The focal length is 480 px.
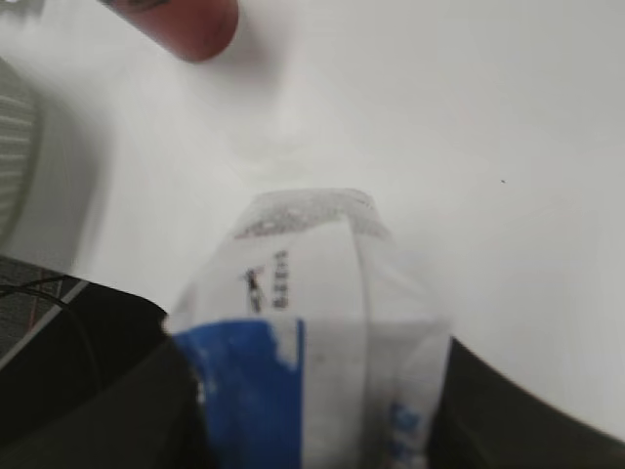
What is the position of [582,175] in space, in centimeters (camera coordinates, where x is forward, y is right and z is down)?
(27.6, 15.3, -2.4)

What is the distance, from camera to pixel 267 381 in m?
0.07

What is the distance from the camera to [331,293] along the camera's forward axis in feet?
0.22

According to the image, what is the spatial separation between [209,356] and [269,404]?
11 mm

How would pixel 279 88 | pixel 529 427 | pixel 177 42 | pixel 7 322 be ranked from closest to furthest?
1. pixel 529 427
2. pixel 177 42
3. pixel 279 88
4. pixel 7 322

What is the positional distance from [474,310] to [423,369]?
8.74 inches

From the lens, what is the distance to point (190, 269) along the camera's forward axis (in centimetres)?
30.1

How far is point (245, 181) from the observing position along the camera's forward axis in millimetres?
296

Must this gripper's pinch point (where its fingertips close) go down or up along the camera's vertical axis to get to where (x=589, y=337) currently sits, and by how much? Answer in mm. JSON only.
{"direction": "down", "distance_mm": 44}

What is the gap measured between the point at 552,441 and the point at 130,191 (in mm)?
288

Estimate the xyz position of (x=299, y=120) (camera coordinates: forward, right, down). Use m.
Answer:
(0.291, -0.009, -0.058)

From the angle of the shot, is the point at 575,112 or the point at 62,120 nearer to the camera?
the point at 575,112

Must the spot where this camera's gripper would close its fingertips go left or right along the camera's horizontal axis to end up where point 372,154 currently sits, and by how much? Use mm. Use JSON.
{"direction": "right", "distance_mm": 36}

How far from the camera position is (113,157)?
0.30m

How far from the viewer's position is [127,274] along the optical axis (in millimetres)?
306

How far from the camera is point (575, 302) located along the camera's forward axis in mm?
278

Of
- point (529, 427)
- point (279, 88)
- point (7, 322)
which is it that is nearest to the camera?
point (529, 427)

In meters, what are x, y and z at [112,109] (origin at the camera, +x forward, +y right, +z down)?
(0.303, -0.127, -0.067)

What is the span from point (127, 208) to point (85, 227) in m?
0.03

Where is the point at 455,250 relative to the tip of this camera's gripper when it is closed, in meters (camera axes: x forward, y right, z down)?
(0.163, 0.085, -0.005)

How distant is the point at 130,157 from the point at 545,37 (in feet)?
0.84

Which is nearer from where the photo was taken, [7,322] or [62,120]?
[62,120]

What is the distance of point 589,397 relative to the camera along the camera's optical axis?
0.914 feet

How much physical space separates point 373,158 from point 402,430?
0.22 meters

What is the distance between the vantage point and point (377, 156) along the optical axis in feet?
0.94

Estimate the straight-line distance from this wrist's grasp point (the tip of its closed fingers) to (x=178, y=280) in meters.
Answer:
0.20

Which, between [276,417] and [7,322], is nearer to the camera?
[276,417]
